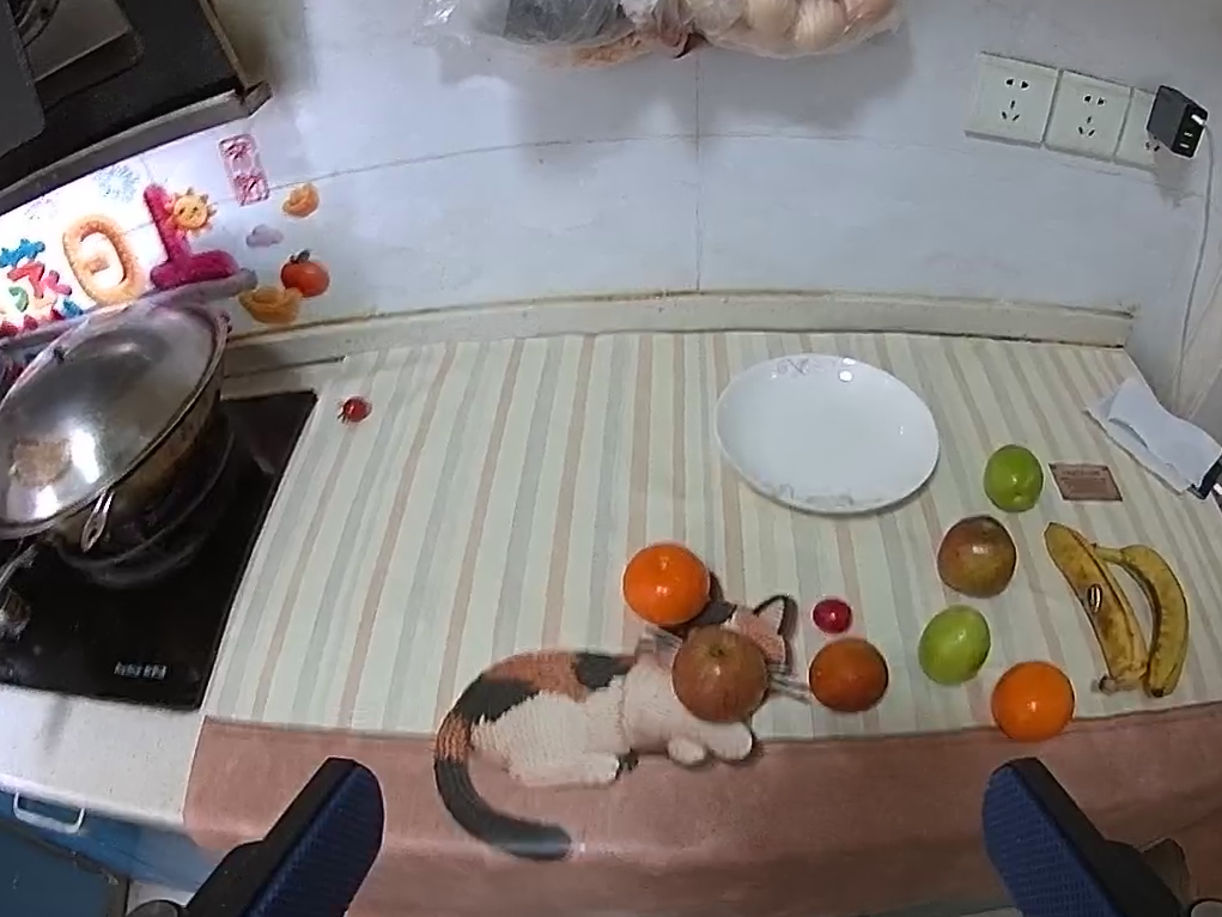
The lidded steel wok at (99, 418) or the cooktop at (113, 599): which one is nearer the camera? The lidded steel wok.
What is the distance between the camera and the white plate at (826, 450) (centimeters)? 67.0 centimeters.
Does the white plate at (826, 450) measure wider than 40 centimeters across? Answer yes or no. No.
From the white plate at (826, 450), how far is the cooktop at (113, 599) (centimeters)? 72.8 centimeters.
